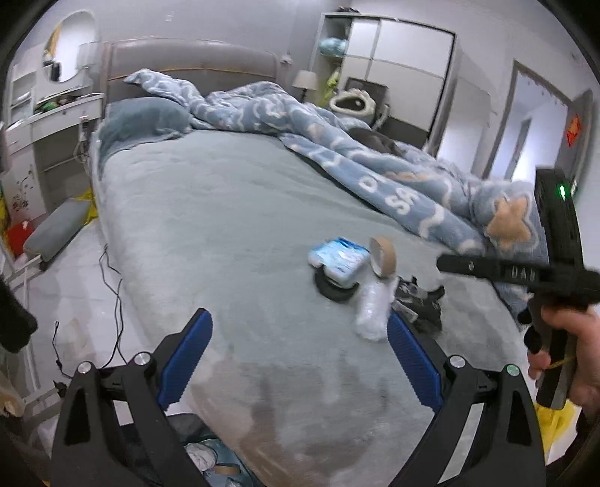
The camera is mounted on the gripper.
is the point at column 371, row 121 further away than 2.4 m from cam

nope

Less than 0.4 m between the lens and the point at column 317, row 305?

yep

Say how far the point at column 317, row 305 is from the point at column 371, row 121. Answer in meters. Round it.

2.0 m

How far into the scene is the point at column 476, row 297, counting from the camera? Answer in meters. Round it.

0.3 m

